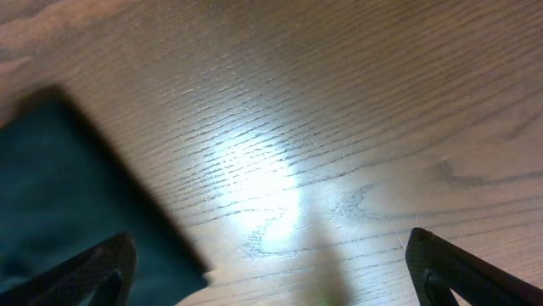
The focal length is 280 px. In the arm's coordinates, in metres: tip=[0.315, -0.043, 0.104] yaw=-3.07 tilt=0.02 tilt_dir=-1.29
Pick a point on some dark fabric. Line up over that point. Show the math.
Dark fabric: pixel (74, 201)
Spot straight below the gripper: (270, 136)
Error right in the picture ≈ -0.168 m
Error up in the picture ≈ -0.063 m
Picture right, in the arm's axes = (cos(yaw), sin(yaw)) = (cos(-3.07), sin(-3.07)) = (-0.997, -0.072)
Picture up, in the arm's axes = (-sin(yaw), cos(yaw)) = (0.072, -0.997)
Move = error right · picture right + error up · picture up = -0.168 · (-0.997, -0.072) + (-0.063) · (0.072, -0.997) = (0.163, 0.075) m
Target = tip + move = (0.315, -0.043) + (0.163, 0.075) = (0.478, 0.032) m
Length of the move = √(0.163² + 0.075²) = 0.179 m
Already lined up (within 0.02 m)? 0.179 ≥ 0.02, so no
